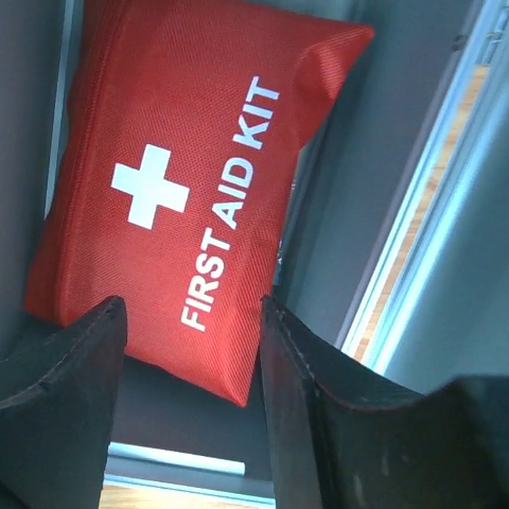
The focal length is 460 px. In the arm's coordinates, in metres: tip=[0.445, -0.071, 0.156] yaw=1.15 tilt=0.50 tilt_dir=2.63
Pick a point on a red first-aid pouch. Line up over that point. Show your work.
Red first-aid pouch: pixel (211, 76)
Going straight down, the gripper lands at: (186, 242)
Offset right in the image ≈ 0.012 m
Offset up in the image ≈ 0.070 m
Image right, in the arm's axes = (cos(yaw), sin(yaw)) = (cos(1.15), sin(1.15)) = (0.408, 0.913)
Image up, in the arm's axes = (-sin(yaw), cos(yaw)) = (-0.913, 0.408)
Move = offset right * image right + offset up * image up = 0.012 * (0.408, 0.913) + 0.070 * (-0.913, 0.408) = (-0.059, 0.040) m
Target = tip + move = (0.445, -0.071) + (-0.059, 0.040) = (0.386, -0.031) m
Length of the move = sqrt((-0.059)^2 + 0.040^2) = 0.071 m
Lined up before the move (within 0.02 m)? 0.071 >= 0.02, so no
